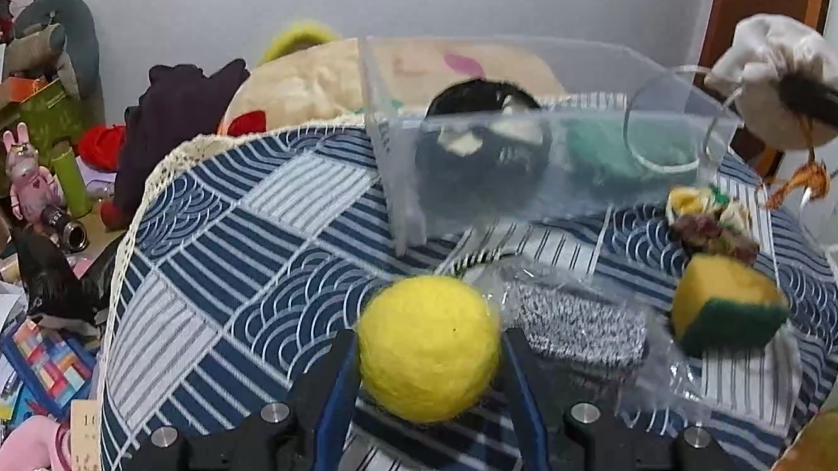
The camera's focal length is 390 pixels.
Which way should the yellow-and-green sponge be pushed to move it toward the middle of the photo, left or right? Left
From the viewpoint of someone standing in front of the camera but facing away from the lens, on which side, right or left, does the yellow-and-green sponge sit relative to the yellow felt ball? Right
